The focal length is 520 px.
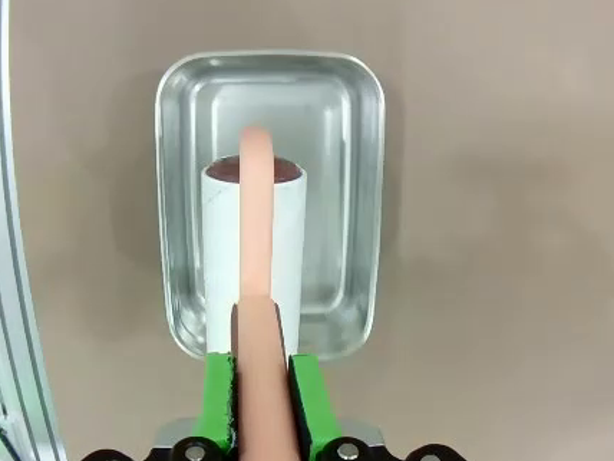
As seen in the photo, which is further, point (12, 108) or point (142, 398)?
point (142, 398)

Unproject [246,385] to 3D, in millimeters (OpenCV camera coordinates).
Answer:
(-16, 41, 133)

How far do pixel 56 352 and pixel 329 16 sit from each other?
1.054 feet

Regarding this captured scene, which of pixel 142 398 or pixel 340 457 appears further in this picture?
pixel 142 398

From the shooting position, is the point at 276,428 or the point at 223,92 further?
the point at 223,92

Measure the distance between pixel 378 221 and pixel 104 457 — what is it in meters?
0.232

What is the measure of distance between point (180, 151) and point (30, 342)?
0.350 meters

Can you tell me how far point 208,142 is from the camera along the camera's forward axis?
1.111ft

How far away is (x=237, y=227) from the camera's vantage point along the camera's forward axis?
192 mm

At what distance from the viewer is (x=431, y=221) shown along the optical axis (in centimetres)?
36.5

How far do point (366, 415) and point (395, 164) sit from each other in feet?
0.660

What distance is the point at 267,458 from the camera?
0.355ft

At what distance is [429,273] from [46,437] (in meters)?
0.501

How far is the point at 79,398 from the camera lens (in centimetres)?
38.1

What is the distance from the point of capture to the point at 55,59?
316 millimetres

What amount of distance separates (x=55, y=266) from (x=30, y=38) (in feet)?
0.549

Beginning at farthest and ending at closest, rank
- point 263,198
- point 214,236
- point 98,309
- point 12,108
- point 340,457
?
point 98,309
point 12,108
point 214,236
point 263,198
point 340,457

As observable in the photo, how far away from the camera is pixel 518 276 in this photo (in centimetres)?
38.1

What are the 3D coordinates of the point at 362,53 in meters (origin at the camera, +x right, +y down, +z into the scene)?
(0.038, -0.117, 0.333)

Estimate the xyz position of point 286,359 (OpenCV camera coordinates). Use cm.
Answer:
(-0.6, 3.8, 15.0)

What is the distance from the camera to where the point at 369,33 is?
33.0 centimetres

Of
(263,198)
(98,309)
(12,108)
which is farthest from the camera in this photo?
(98,309)

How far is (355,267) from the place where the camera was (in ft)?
1.101
